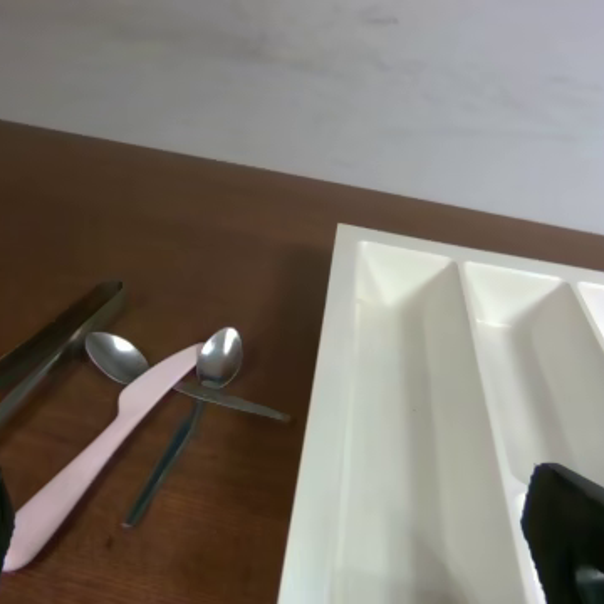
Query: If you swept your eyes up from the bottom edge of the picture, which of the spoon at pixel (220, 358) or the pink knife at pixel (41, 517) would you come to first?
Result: the pink knife
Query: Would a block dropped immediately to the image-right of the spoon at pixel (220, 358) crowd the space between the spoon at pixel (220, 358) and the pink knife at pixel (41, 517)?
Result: no
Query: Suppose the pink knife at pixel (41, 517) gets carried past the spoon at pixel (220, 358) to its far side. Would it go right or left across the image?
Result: right
